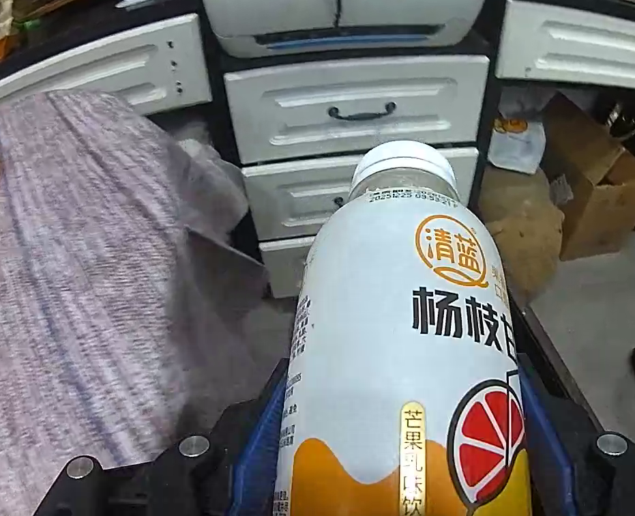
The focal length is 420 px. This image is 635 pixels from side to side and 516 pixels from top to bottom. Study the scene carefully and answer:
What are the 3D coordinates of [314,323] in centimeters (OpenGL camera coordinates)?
(-0.1, -1.5, -9.6)

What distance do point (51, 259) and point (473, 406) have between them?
22.6cm

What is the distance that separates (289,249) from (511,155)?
1.834ft

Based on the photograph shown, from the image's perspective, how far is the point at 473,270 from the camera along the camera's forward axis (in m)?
0.10

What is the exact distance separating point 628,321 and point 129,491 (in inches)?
46.02

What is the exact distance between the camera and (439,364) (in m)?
0.08

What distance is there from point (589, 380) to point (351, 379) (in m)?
0.97

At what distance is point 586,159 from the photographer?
86.2cm

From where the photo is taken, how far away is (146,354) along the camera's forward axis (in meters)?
0.16

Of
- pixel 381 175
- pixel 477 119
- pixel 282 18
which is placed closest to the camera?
pixel 381 175

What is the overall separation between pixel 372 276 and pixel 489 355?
0.03 m

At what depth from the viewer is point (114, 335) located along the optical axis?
16.6 cm

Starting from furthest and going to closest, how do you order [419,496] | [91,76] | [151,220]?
1. [91,76]
2. [151,220]
3. [419,496]

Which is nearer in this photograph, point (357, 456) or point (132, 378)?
point (357, 456)

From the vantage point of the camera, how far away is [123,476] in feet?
0.25

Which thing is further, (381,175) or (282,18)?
(282,18)

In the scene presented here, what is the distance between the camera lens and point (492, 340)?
86 mm

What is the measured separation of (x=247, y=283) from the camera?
330 millimetres

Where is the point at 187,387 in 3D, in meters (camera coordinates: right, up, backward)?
(-0.054, -0.051, -0.159)

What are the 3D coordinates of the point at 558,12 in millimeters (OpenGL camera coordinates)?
(376, 415, -521)

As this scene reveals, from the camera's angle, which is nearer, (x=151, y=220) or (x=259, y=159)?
(x=151, y=220)

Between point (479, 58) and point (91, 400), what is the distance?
26.85 inches

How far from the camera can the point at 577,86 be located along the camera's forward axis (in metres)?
0.66
